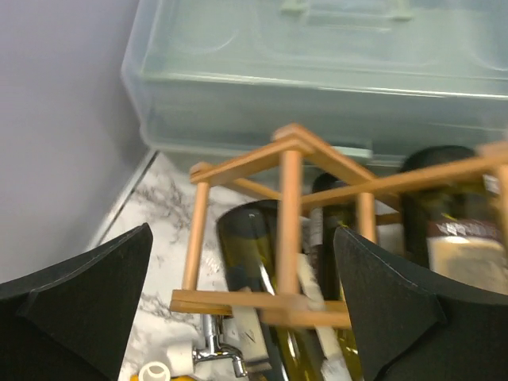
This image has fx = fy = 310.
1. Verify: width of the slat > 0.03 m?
No
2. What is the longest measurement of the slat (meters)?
Roughly 0.097 m
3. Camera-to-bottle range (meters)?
Roughly 0.231 m
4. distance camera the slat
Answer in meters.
Roughly 0.206 m
